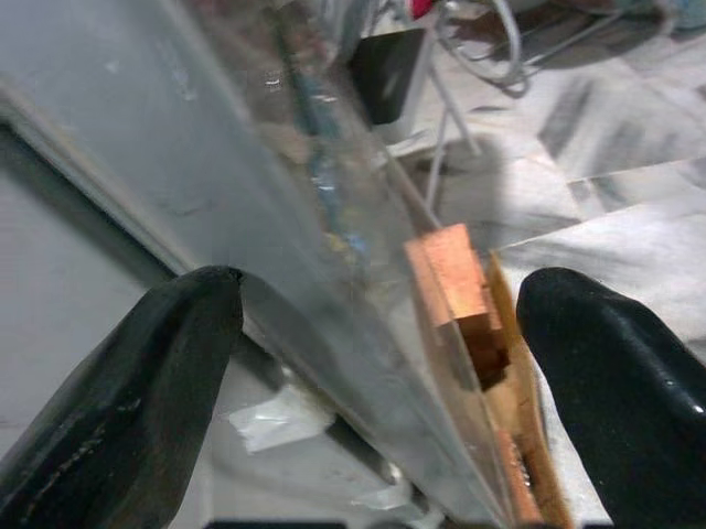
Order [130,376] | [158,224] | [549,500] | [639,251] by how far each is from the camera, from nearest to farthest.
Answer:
1. [130,376]
2. [158,224]
3. [549,500]
4. [639,251]

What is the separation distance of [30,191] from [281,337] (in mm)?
61

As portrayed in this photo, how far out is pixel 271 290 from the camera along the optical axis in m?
0.104

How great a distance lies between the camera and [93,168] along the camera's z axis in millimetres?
80

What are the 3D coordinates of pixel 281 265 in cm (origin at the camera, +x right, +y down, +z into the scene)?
(-1.7, 0.0, 10.1)

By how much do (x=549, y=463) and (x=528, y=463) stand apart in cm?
3.8

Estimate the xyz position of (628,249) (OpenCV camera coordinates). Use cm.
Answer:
(53.1, -3.1, 86.9)

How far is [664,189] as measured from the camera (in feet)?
3.002

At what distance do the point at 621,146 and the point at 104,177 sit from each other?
3.798 ft

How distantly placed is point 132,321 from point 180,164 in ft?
0.101

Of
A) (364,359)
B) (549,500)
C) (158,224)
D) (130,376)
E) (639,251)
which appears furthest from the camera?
(639,251)

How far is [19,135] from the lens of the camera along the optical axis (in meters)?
0.080

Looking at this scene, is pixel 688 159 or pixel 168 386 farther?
pixel 688 159

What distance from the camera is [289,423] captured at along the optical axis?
0.156 meters

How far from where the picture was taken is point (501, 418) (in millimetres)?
743

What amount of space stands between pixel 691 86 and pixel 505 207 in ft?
1.746

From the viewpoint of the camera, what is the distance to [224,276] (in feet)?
0.283

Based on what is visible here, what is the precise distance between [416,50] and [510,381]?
645 millimetres

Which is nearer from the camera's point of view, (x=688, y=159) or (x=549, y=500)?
(x=549, y=500)

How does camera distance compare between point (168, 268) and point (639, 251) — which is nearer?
point (168, 268)

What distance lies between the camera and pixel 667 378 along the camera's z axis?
0.204 ft

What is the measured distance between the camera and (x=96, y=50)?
0.235ft

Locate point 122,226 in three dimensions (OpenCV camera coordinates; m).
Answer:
(-0.047, -0.008, 0.089)
